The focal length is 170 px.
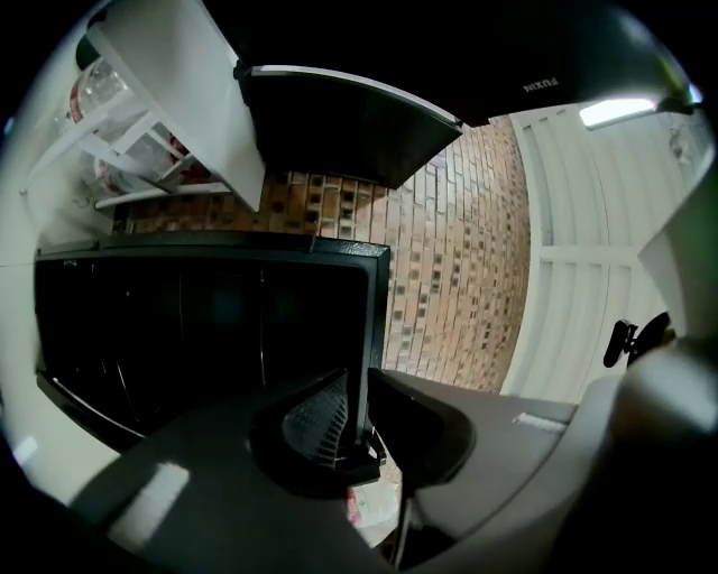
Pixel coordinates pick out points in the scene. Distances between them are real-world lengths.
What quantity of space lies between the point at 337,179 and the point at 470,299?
0.851m

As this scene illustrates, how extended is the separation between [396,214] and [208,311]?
0.705m

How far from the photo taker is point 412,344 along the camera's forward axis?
725 millimetres

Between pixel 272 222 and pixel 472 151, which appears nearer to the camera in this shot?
pixel 272 222

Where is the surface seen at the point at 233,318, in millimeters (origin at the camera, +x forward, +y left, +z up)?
(369, 322, -83)

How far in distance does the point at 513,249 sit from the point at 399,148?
3.515ft

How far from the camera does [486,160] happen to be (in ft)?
2.548

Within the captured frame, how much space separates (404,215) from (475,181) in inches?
22.26

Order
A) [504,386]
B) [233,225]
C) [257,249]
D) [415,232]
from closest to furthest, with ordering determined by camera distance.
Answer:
1. [257,249]
2. [233,225]
3. [415,232]
4. [504,386]

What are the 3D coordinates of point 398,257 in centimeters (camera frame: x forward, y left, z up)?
(65.9, -15.3, 11.7)

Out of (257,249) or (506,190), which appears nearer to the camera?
(257,249)

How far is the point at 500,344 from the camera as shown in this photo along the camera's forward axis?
3.144ft

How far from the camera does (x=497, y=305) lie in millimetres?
890

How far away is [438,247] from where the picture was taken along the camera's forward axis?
0.709 m

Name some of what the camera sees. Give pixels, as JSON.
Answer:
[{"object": "shelf", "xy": [201, 325]}]

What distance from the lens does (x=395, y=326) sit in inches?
27.13

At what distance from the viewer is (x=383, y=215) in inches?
24.60

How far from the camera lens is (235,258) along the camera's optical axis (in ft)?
0.582
